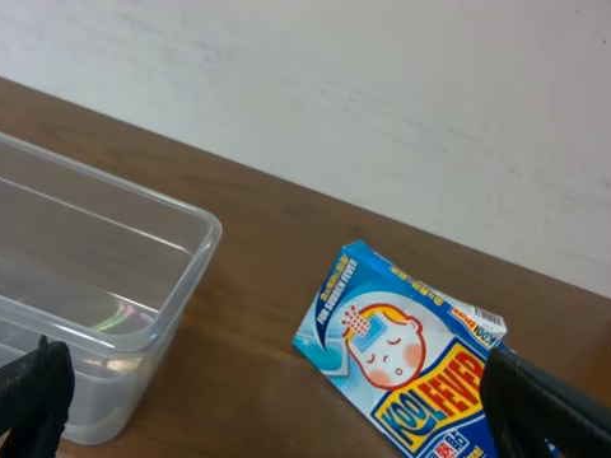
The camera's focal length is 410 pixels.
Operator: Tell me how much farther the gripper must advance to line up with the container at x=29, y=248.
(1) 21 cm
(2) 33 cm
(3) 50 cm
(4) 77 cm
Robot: 1
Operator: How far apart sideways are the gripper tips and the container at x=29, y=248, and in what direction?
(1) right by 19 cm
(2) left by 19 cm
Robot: 2
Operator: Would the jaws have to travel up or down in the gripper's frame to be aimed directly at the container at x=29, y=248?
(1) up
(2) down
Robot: 2
